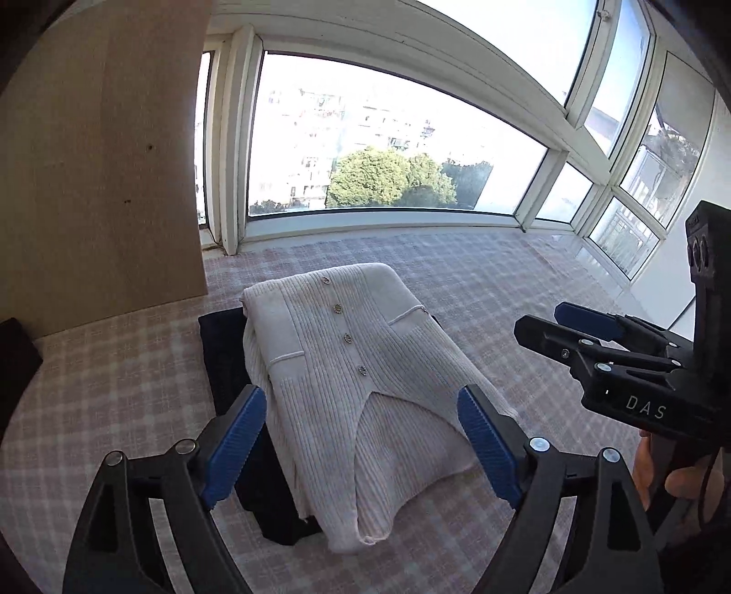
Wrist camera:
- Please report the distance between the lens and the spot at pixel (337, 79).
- 31.8 centimeters
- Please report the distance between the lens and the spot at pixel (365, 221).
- 52.8 centimeters
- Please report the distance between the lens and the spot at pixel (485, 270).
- 54.8 centimeters
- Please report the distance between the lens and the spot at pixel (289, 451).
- 20.8 centimeters
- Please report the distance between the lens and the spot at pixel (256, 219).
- 44.5 centimeters
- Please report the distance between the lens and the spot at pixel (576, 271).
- 73.5 centimeters
